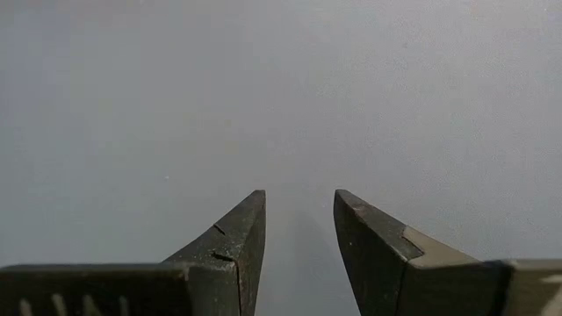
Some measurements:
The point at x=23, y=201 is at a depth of 203 millimetres.
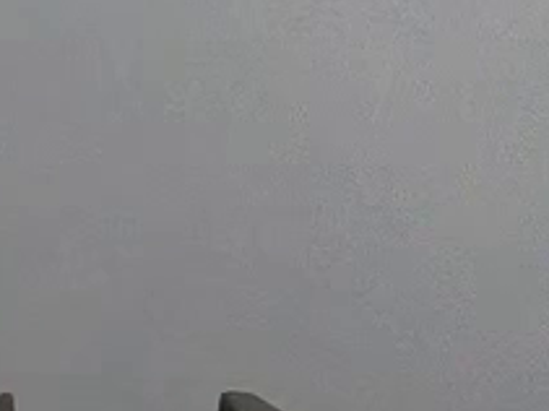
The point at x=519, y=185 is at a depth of 181 millimetres.
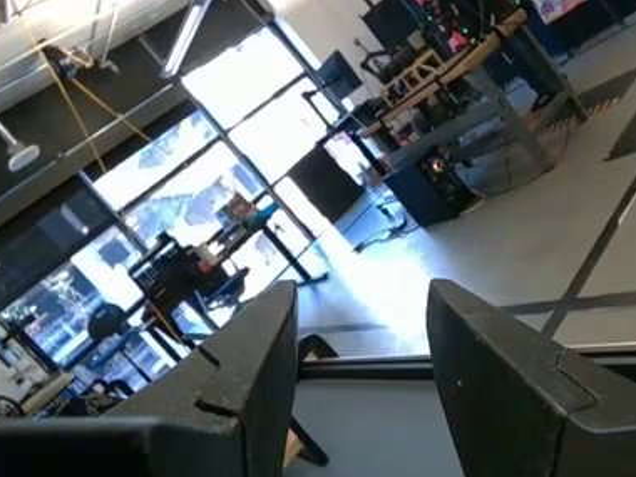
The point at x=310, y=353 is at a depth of 909 millimetres.
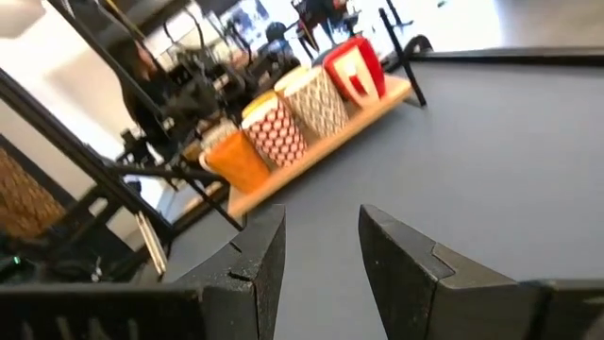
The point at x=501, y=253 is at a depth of 288 millimetres.
